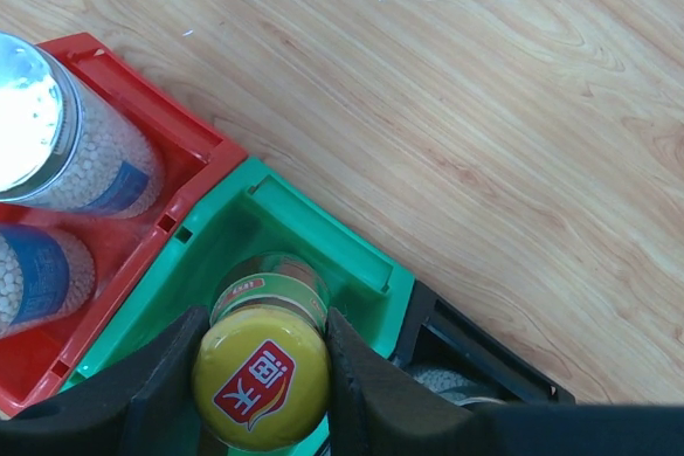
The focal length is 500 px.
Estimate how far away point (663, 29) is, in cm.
32.5
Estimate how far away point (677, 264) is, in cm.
32.8
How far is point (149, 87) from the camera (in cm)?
28.6
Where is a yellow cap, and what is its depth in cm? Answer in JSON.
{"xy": [262, 359], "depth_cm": 11.1}
